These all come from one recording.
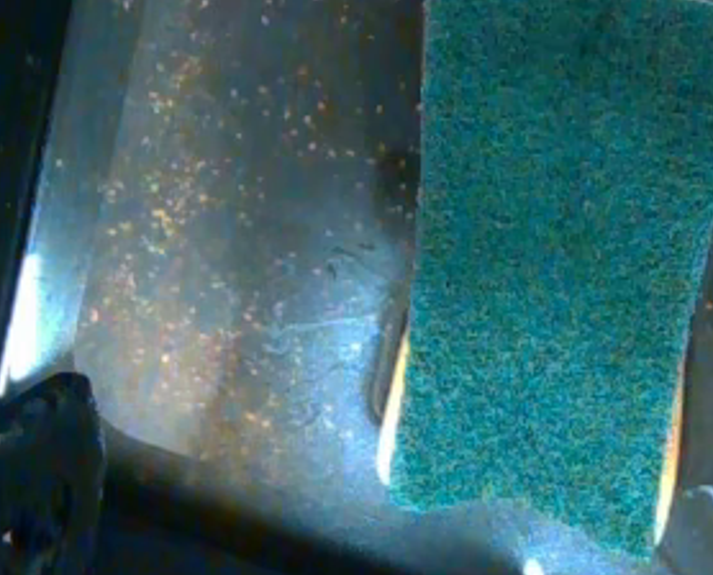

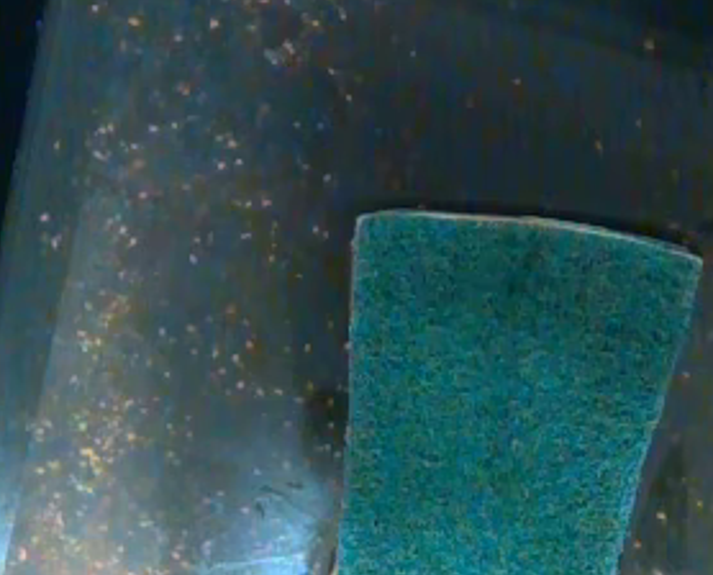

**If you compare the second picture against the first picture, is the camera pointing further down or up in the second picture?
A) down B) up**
B

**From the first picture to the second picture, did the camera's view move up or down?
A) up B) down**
A

